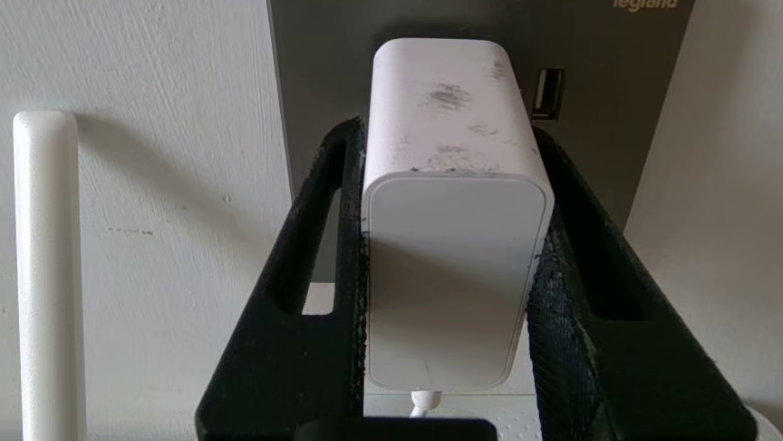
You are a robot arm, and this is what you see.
Input: Quick one: is the adapter under 64 millimeters wide?
Output: yep
Input: Measure the adapter for me, longest side. Roughly is fine. Reply in plain English.
Output: Roughly 74 millimeters.
Input: depth from camera for the adapter
Roughly is fine. Reply in plain English.
Output: Roughly 98 millimeters from the viewpoint.
Input: So how far is the adapter from the wall socket? Roughly is fine. Reply in plain English.
Output: roughly 49 millimeters
